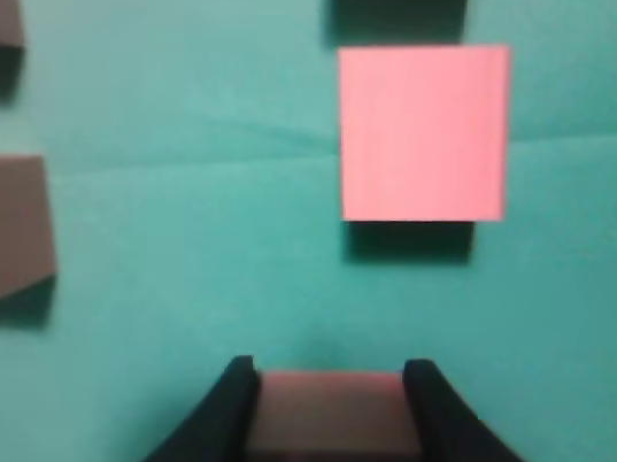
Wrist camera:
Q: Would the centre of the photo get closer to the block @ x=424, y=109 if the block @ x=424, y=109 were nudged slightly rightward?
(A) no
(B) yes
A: (A)
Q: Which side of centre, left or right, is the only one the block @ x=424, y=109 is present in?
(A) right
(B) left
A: (A)
